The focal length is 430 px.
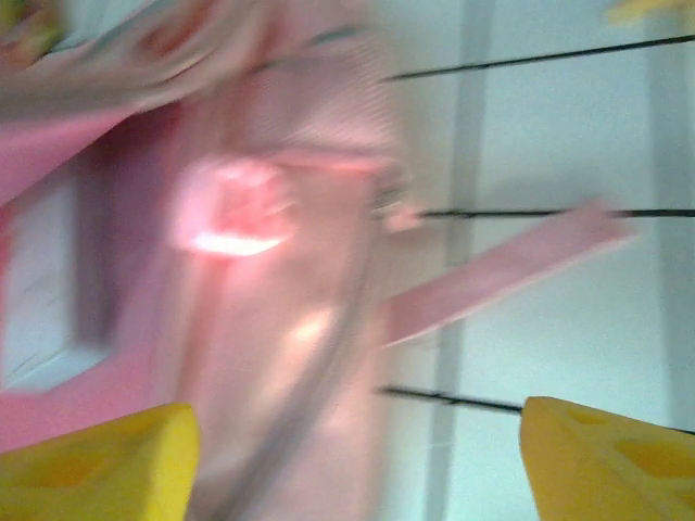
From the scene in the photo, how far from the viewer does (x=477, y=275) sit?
22.6 centimetres

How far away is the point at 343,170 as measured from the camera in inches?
7.77

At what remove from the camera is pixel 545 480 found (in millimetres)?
82

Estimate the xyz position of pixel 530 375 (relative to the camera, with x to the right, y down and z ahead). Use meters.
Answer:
(0.087, 0.052, 0.203)

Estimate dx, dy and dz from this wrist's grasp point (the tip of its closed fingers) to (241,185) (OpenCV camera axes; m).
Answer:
(-0.044, -0.066, 0.075)

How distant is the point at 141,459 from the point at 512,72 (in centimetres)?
27.0

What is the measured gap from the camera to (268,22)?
25.8 cm

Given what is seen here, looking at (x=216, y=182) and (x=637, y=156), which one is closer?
(x=216, y=182)

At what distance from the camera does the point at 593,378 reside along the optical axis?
0.634 ft

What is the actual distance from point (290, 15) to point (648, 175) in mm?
219

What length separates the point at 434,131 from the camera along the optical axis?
0.261 metres

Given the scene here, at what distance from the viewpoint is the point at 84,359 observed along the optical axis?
0.238m

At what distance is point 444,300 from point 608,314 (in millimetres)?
76

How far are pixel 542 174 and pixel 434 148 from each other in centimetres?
6.3

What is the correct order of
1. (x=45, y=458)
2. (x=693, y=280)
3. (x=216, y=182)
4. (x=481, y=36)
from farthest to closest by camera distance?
(x=481, y=36) → (x=693, y=280) → (x=216, y=182) → (x=45, y=458)

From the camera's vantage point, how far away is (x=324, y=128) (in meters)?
0.201

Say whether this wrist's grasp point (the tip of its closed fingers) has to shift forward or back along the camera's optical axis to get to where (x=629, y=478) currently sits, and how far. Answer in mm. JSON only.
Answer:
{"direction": "back", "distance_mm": 34}

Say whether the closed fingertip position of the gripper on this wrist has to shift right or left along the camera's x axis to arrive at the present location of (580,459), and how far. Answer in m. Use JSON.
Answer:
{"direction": "right", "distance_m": 0.036}

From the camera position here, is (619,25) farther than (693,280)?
Yes

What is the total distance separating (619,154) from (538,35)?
94 mm

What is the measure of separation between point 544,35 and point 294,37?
14.9cm

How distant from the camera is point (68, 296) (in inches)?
9.57

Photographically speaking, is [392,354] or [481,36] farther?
[481,36]

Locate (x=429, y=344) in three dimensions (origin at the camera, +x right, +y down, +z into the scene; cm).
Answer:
(4.3, 4.2, 22.4)

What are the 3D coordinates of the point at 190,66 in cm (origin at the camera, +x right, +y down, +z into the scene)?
(-9.1, -11.6, 24.8)

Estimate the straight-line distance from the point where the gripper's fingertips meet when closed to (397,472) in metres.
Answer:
0.138

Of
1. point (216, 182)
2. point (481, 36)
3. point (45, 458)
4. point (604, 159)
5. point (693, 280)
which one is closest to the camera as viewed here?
point (45, 458)
